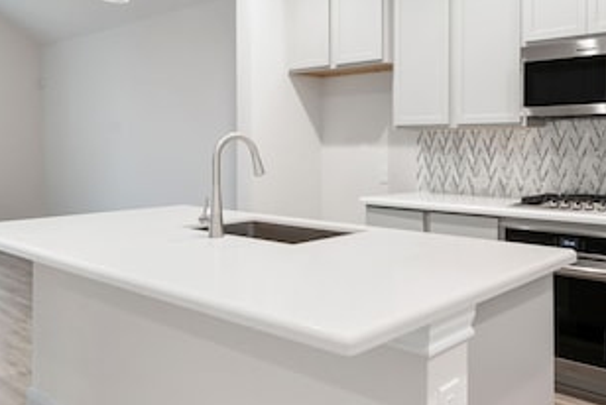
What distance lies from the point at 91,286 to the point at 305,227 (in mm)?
874

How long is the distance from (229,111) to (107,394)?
366 cm

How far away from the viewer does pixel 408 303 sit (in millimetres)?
1269

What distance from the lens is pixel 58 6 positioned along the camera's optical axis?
7.36 m

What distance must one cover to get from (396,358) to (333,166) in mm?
3327

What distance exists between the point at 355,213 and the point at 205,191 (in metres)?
2.19

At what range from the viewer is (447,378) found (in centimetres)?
135

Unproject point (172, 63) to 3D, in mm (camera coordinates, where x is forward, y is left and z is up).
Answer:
(6450, 1352, 1481)

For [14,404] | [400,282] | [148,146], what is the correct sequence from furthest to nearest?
1. [148,146]
2. [14,404]
3. [400,282]

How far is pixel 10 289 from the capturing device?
550 centimetres

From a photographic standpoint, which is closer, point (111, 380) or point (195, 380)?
point (195, 380)

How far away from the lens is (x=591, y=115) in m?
2.89

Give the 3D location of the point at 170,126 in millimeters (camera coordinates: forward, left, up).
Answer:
(6568, 1385, 826)

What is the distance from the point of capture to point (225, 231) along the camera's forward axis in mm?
2716

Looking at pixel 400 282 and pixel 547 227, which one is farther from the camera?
pixel 547 227

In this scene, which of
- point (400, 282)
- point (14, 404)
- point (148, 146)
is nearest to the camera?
point (400, 282)

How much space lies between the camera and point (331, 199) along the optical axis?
4.67 m

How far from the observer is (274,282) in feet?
5.00

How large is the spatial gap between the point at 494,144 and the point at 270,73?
1.66 meters

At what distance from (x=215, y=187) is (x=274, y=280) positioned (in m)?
0.85

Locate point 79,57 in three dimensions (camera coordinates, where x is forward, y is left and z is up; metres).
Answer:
(7.95, 2.82, 1.88)

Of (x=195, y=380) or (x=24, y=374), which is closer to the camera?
(x=195, y=380)

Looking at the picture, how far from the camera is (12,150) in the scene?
28.6 ft
